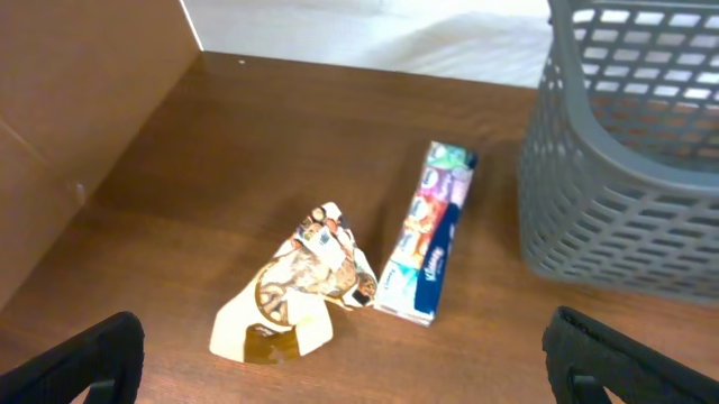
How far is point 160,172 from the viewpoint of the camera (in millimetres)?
622

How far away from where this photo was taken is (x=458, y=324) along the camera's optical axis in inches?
18.30

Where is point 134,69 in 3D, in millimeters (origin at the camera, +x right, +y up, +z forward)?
(-405, 240, 646)

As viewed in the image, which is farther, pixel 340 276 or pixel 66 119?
pixel 66 119

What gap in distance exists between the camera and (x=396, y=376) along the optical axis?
1.428 ft

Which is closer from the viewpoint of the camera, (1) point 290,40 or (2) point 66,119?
(2) point 66,119

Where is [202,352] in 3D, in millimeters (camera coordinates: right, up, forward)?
(-200, -190, 459)

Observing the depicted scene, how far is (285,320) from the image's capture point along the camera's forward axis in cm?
43.9

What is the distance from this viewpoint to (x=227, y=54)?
79.7cm

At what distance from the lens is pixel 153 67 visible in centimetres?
68.8

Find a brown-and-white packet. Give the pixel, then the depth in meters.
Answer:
[299,285], 0.450 meters

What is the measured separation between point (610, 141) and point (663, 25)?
0.834ft

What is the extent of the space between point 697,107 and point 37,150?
917mm

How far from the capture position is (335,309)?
48.1cm

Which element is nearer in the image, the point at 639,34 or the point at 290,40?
the point at 639,34

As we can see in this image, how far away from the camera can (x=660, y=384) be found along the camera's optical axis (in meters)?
0.062

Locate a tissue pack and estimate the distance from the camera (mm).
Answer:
(433, 229), 473 mm

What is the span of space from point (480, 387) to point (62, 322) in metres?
0.549

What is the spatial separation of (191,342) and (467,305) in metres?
0.360
